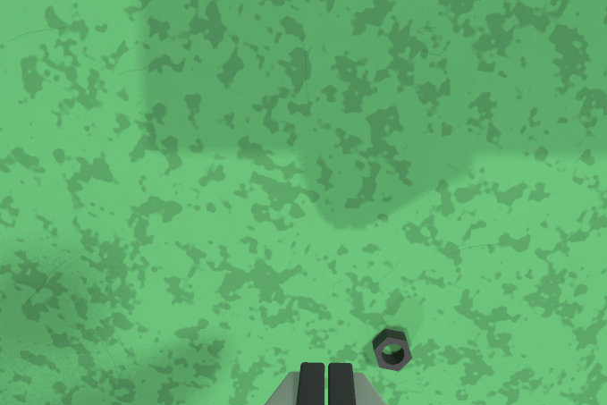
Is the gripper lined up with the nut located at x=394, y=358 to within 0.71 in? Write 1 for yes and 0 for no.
0
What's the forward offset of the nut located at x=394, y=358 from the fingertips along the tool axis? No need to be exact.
Looks like 7 cm.
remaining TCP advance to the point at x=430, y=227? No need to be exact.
I'd say 7 cm.
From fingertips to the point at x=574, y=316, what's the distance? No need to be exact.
About 12 cm from the point at x=574, y=316.
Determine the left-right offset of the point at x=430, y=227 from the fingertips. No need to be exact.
That's 4 cm to the right.
